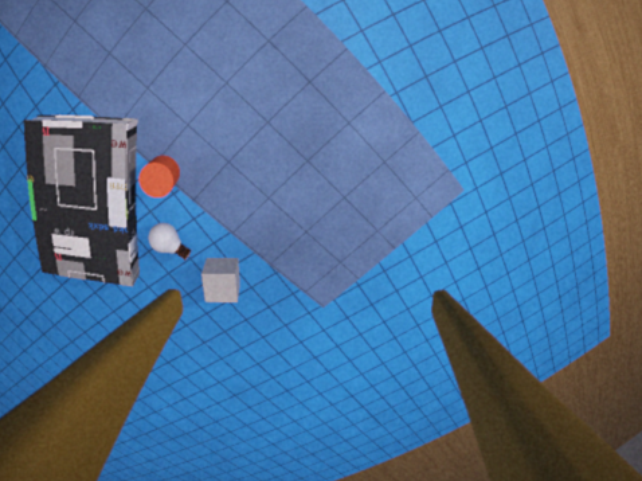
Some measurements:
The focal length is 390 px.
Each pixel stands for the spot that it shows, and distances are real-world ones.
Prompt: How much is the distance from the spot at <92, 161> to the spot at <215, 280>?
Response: About 6.6 in

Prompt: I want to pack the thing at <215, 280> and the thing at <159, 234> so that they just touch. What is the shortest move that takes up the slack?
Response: About 0.8 in

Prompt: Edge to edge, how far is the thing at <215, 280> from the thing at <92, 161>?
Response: About 3.0 in

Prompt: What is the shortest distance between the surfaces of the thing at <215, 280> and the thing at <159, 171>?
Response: About 3.3 in

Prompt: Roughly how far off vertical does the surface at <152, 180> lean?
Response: About 90°

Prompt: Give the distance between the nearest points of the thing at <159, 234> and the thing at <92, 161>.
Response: About 0.7 in

